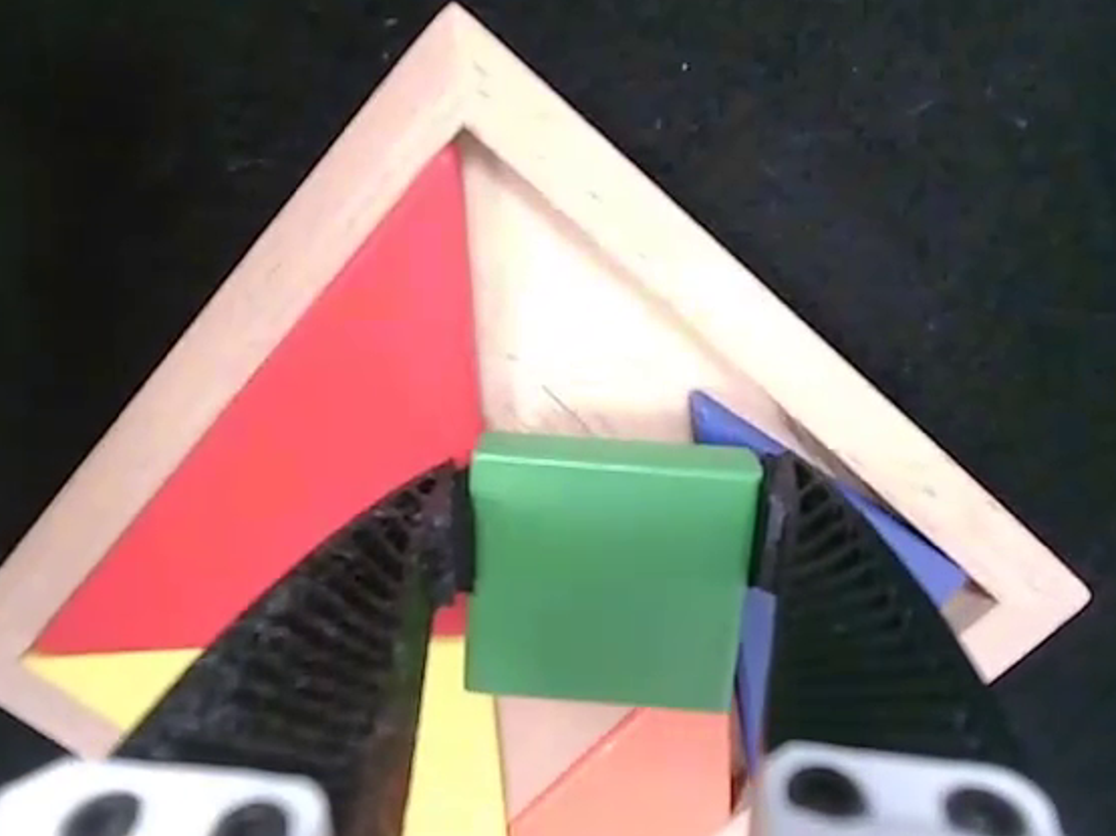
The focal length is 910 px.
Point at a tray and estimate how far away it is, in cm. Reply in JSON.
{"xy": [732, 315], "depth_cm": 12.4}
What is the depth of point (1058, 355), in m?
0.129
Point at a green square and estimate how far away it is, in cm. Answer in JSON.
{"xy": [615, 571], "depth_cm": 12.0}
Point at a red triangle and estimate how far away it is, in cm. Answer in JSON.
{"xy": [307, 446], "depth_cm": 12.5}
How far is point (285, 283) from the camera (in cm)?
12.1
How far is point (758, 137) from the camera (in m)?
0.119
